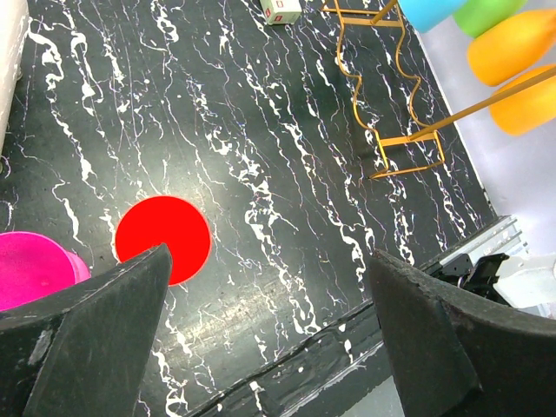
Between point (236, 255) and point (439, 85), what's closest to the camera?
point (236, 255)
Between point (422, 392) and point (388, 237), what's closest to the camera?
point (422, 392)
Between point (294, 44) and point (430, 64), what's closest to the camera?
point (294, 44)
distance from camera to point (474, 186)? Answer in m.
0.734
